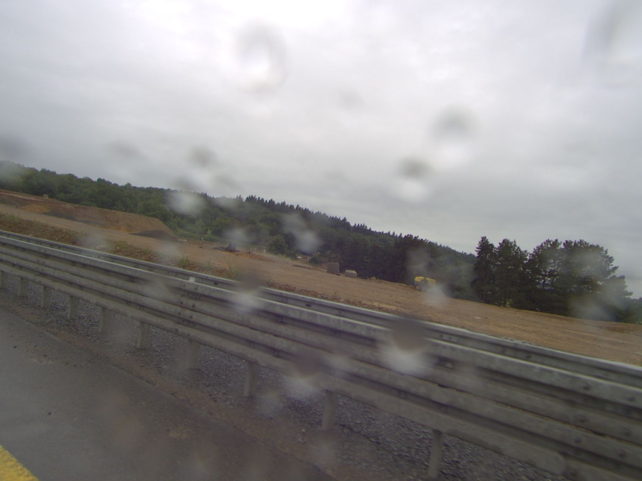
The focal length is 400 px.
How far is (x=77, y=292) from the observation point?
6.07 metres

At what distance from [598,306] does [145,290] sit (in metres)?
73.5

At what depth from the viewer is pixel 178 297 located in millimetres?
4707

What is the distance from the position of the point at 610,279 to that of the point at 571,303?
6.73 metres

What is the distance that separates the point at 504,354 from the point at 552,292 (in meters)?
74.2

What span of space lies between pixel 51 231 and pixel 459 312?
24381 millimetres

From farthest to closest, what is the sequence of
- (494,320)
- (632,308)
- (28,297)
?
1. (632,308)
2. (494,320)
3. (28,297)

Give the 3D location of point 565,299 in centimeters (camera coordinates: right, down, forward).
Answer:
(3937, 918, 6300)

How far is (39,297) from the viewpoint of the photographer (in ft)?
25.0

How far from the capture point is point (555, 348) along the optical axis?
29.7ft

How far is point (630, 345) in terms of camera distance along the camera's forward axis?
1204 cm

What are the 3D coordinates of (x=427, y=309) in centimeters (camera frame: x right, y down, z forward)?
(348, 218, 1286)

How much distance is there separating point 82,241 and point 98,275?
18.9 metres

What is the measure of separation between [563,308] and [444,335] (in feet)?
234

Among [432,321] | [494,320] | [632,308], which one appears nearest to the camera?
[432,321]

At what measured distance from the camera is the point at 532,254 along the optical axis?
78301 mm

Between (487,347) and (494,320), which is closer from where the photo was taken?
(487,347)

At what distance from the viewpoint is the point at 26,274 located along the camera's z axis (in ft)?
23.6

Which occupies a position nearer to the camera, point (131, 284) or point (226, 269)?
point (131, 284)

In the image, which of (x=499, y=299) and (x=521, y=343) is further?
(x=499, y=299)

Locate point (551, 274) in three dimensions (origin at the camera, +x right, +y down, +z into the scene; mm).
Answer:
(42417, 5983, 71944)

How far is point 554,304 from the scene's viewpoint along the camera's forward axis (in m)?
67.2

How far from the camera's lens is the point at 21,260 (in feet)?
24.1
